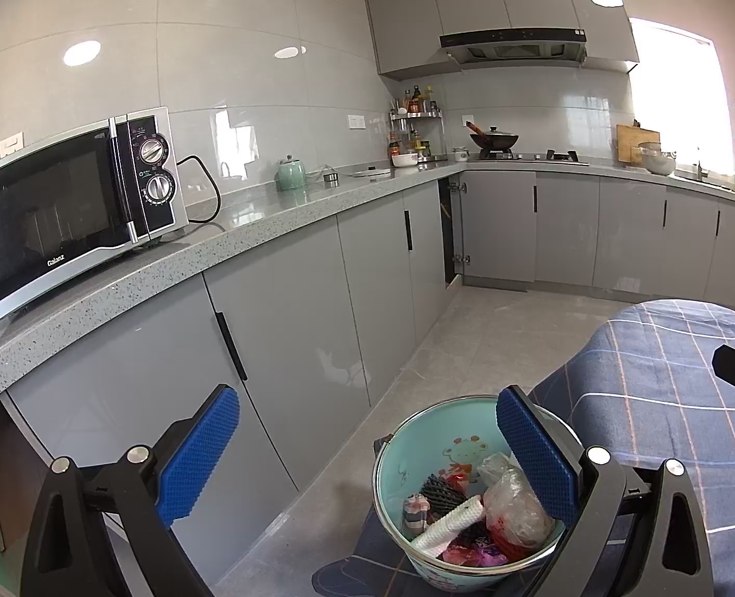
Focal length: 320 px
Prompt: How far does the camera sit from the grey counter near (273,217)? [centimeters] Round it. Number only.
Response: 58

Prompt: For the white paper roll near (447,527) and the point at (614,329), whose distance to the camera is larger?
Response: point at (614,329)

Prompt: Give the depth of the crumpled plastic bag near (515,509) relative to the camera. [centimeters] Round it. Number only.
Response: 26

Prompt: Between the teal trash bucket near (418,452) and the point at (393,174), how much farther out is the latter? [centimeters] Round it. Number only.
Response: 78

Prompt: Who's closer to the camera, the point at (454,71) or the point at (420,382)?
Response: point at (420,382)

Prompt: Quick sanity check: the point at (224,320) more than 80 centimeters out from the camera? True or false?
Response: False.

Prompt: Is the point at (288,559) farther from the camera than the point at (303,154), or is it the other way around?
Response: point at (303,154)

Prompt: In three-dimensional space, how far apart are the crumpled plastic bag near (515,509) and the white paper roll near (447,527)? [centimeters] Round it. Number only.
Response: 8

